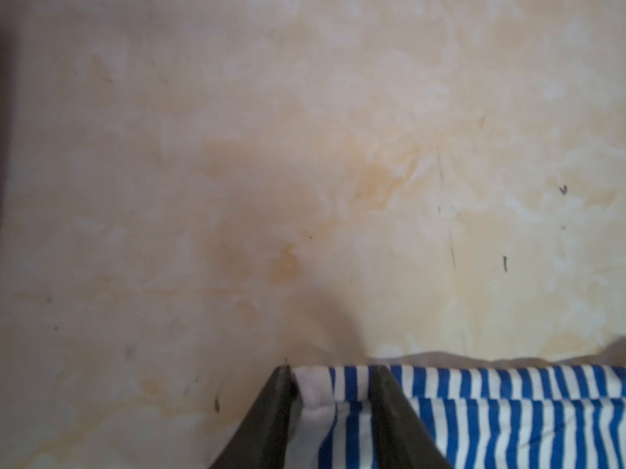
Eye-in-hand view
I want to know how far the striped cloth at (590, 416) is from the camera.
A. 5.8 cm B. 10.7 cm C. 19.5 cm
B
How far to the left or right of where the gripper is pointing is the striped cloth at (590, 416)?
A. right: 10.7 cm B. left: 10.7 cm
A
